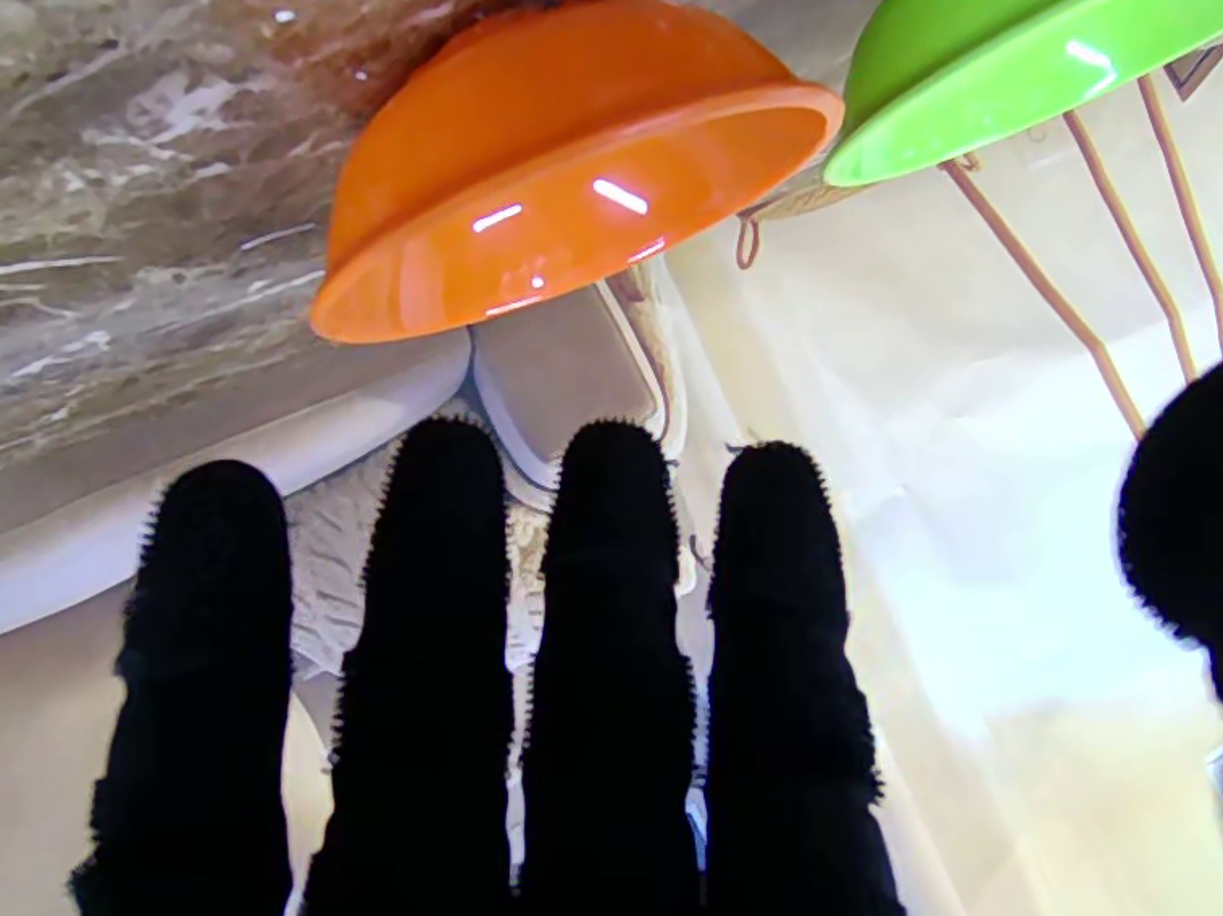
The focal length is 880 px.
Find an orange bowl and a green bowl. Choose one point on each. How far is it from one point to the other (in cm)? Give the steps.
Orange bowl: pixel (602, 118), depth ≈ 17.3 cm
Green bowl: pixel (968, 66), depth ≈ 21.7 cm
Offset in the image plane ≈ 10.0 cm
Depth offset = 21.7 − 17.3 = 4.4 cm
Distance = √(offset in the image plane² + depth offset²) = √(10.0² + 4.4²) = 10.9 cm
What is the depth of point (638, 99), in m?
0.175
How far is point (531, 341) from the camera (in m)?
0.545
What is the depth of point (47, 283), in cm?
26.3
